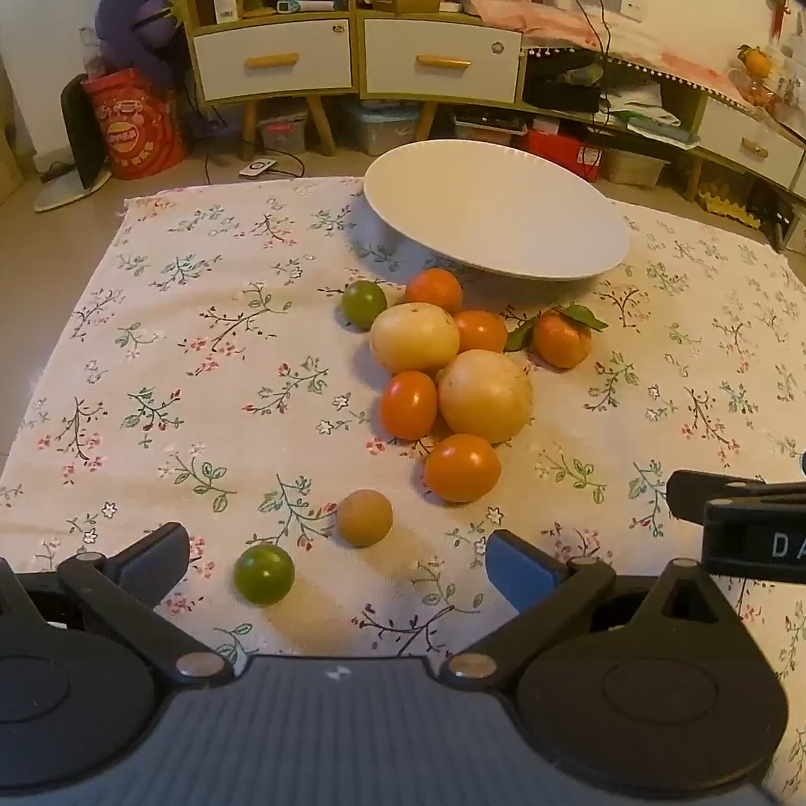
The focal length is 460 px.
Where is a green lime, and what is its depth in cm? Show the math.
Position in the image: (263, 572)
Opposite edges: (243, 553), (285, 595)
Apparent size = sqrt((285 - 243)**2 + (595 - 553)**2) = 59 px
True size ~ 2.6 cm
Distance from the camera = focal length * true size / apparent size = 460 * 2.6 / 59 = 20.3 cm
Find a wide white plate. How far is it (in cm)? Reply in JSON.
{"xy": [487, 205], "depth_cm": 35.5}
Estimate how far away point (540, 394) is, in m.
0.258
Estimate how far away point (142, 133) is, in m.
1.002
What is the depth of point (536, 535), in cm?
21.1
